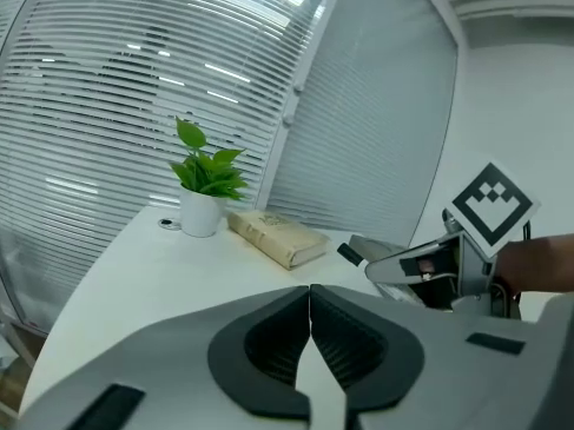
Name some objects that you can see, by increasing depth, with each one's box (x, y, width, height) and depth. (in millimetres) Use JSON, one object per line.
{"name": "potted green plant", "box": [170, 119, 78, 118], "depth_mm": 336}
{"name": "beige book", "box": [227, 211, 102, 59], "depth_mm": 350}

